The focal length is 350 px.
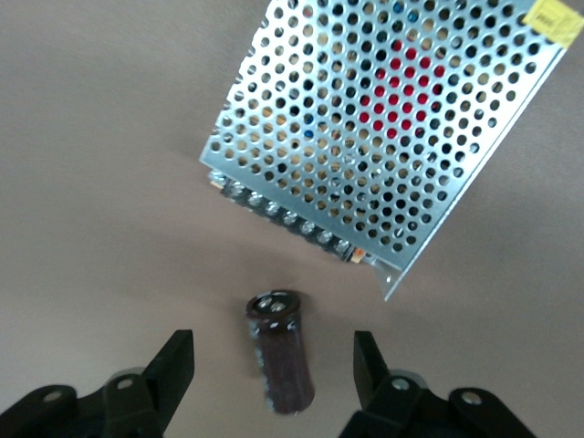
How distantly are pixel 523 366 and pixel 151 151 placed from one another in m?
0.236

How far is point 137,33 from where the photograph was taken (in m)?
0.163

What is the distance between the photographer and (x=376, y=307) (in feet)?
0.641

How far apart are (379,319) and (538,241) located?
0.091 meters

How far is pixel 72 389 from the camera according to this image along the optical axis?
0.368 feet

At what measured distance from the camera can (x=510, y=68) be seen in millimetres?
131

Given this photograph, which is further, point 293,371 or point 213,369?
point 213,369

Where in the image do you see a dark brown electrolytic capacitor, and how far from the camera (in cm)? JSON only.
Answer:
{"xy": [281, 350], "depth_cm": 18.4}

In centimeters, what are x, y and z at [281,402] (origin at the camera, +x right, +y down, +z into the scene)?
(-0.7, 9.9, 19.3)

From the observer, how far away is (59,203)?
0.623ft

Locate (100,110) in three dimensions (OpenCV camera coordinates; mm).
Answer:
(-96, -56, 174)

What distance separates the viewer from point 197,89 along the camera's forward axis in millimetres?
168

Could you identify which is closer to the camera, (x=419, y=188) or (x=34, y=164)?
(x=419, y=188)

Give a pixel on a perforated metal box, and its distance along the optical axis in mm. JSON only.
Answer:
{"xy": [383, 128], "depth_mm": 142}

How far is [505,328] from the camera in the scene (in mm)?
194

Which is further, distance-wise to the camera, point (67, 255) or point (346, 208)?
point (67, 255)

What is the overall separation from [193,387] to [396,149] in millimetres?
185

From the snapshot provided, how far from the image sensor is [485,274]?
0.609 ft
